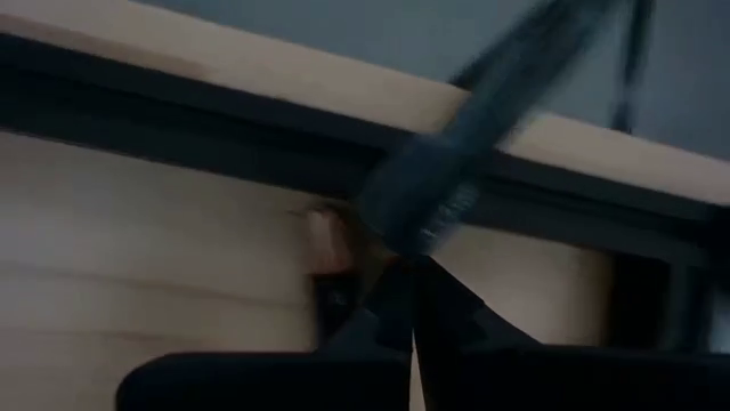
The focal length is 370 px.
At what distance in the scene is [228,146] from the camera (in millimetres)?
93

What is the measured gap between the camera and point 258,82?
0.336 feet

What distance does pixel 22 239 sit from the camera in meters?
0.095

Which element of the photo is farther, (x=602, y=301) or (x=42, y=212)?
(x=602, y=301)

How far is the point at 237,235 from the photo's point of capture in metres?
0.104

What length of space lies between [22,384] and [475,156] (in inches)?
5.07

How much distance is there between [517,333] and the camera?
6.3cm

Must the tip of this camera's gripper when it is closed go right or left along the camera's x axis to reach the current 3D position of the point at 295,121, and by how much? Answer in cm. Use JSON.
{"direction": "left", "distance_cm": 2.8}

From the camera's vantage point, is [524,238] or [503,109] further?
[524,238]

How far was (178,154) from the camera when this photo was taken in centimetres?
9.2

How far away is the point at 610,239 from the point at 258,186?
10.0cm

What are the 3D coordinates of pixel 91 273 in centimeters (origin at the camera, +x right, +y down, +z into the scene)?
(-7.3, 1.7, 9.8)

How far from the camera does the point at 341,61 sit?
0.106 metres

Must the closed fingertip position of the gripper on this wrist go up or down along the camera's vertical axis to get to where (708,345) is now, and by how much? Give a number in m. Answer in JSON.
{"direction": "down", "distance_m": 0.021}

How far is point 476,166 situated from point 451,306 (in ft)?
0.121

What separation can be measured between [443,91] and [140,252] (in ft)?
0.314

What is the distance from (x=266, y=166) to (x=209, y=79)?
1.21 inches

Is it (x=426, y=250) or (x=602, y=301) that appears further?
(x=602, y=301)

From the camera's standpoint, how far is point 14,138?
9.5 centimetres

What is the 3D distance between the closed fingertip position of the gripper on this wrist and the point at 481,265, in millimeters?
25

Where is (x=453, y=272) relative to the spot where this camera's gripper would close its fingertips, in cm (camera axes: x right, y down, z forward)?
(1.5, 0.1, 0.4)

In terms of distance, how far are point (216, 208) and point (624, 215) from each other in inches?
4.48

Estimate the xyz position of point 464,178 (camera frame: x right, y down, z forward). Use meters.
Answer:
(0.024, -0.007, 0.091)

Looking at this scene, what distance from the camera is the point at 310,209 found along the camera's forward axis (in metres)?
0.105

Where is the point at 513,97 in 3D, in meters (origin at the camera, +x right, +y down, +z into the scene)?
(0.036, -0.027, 0.091)
